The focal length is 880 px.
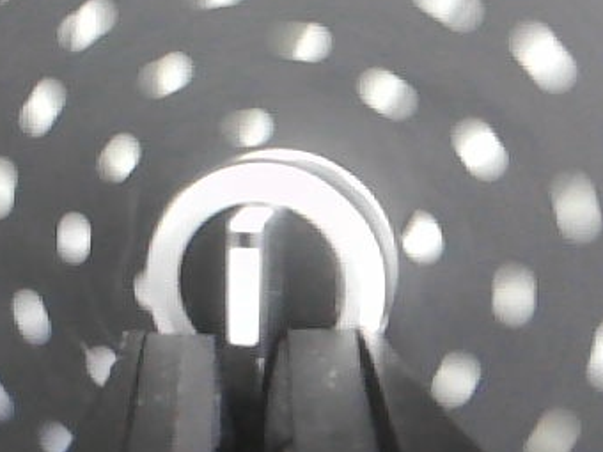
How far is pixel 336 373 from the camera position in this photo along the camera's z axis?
0.328 ft

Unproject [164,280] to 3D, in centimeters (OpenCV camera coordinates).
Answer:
(-2.2, 0.9, 14.0)

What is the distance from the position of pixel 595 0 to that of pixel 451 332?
56 millimetres

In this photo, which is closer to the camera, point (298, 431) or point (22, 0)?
point (298, 431)

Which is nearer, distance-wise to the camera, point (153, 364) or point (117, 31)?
point (153, 364)

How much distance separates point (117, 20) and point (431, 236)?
6.1cm

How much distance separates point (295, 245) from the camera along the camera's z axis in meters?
0.135

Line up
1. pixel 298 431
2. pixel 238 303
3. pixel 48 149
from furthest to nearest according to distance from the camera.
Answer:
pixel 48 149
pixel 238 303
pixel 298 431

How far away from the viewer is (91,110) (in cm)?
14.3

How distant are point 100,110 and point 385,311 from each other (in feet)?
0.187

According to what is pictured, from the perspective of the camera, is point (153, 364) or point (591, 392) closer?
point (153, 364)

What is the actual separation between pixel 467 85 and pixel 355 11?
0.068ft

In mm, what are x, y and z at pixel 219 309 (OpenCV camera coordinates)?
(-12, 12, 128)

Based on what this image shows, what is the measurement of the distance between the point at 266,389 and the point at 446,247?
4.7 centimetres

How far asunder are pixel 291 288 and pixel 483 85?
0.140 ft

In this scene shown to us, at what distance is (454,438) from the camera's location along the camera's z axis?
0.087 m

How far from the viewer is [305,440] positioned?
0.089 meters

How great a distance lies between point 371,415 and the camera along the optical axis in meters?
0.094

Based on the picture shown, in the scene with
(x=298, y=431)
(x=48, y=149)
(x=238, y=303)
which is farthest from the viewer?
(x=48, y=149)

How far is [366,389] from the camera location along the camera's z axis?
0.322 ft

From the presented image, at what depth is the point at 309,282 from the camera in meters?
0.133

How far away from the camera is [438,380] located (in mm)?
150

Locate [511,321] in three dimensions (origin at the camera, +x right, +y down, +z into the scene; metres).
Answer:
(0.034, 0.015, 0.146)
